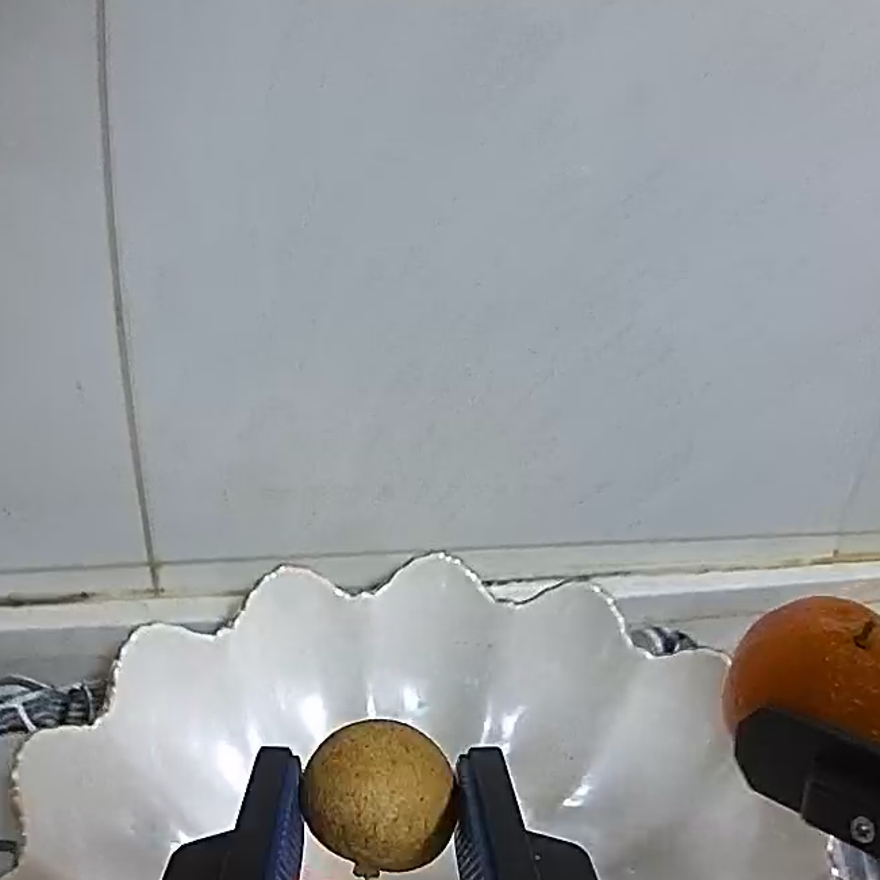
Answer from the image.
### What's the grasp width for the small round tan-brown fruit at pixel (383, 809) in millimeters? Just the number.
23

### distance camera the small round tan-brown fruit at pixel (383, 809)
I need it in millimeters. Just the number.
108

